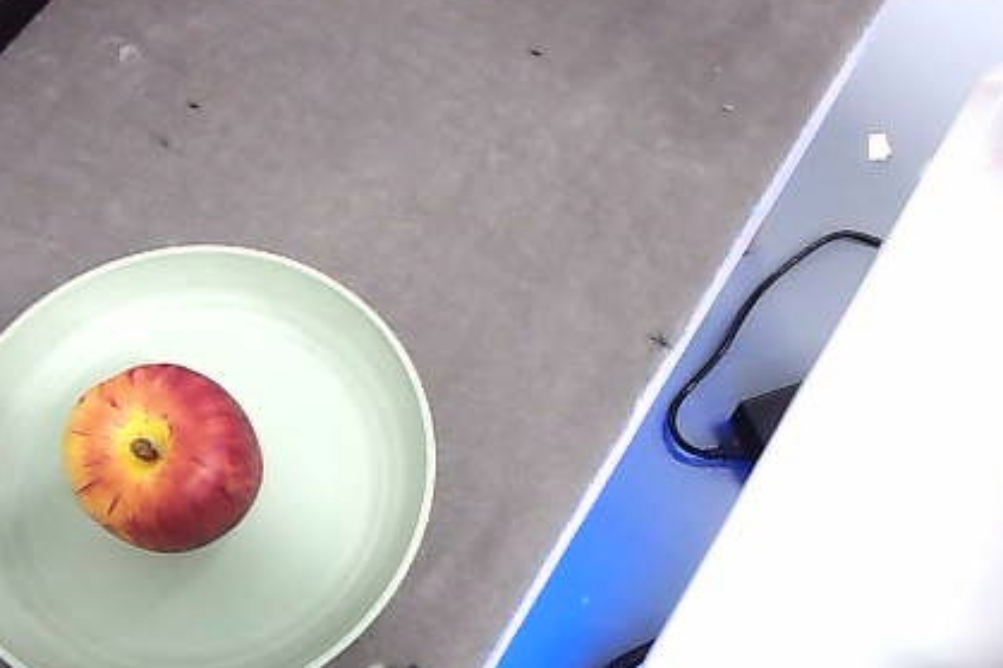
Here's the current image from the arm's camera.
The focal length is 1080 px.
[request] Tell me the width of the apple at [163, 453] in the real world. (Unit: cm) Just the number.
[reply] 6.7
